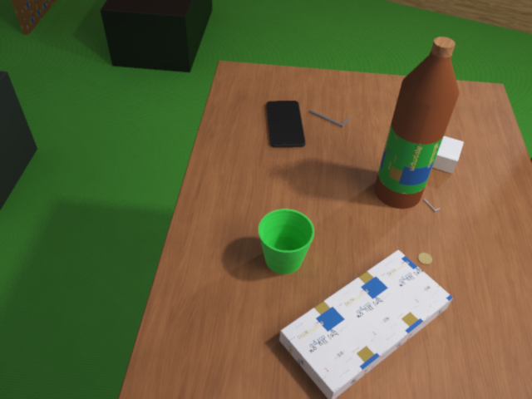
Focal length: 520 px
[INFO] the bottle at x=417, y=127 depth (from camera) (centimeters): 80.7
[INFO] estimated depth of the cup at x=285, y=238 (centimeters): 86.5
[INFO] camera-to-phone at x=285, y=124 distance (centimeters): 108.4
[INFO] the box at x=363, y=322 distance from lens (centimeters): 74.7
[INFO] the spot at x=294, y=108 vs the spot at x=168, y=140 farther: spot at x=168, y=140
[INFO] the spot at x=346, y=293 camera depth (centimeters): 77.9
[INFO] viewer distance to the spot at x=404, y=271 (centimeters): 81.0
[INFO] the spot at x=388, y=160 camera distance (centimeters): 88.9
